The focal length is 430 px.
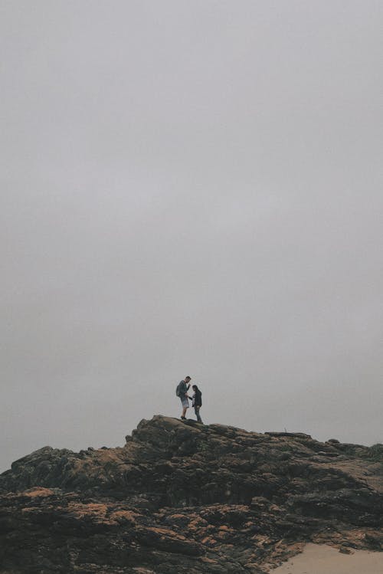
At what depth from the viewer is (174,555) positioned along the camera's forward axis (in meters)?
14.3

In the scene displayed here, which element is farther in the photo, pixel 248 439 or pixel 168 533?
pixel 248 439

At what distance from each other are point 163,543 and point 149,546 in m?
0.51

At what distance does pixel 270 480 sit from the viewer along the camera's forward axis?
20.9 meters

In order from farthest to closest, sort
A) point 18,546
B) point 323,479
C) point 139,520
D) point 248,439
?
point 248,439
point 323,479
point 139,520
point 18,546

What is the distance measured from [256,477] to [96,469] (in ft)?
27.0

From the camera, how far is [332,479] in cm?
2008

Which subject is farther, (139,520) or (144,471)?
(144,471)

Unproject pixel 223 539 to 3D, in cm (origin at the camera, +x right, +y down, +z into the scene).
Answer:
(128, 1015, 1745)

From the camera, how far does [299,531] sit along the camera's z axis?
17.4 meters

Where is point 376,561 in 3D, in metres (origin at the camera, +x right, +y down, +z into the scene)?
(6.20, 9.20, 14.58)

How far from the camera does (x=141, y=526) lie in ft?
50.6

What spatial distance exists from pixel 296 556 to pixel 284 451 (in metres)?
7.80

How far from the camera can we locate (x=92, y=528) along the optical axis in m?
14.5

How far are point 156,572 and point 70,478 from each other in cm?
1043

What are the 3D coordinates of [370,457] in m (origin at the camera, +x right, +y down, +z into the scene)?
(9.91, 9.42, 24.08)

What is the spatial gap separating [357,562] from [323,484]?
5.27 metres

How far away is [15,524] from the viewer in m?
14.2

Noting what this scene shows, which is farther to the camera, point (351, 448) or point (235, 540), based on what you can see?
point (351, 448)

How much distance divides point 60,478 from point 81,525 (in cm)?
908

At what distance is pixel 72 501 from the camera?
16547 millimetres

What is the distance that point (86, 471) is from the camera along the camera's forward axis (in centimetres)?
2242

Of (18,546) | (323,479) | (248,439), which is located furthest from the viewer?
(248,439)
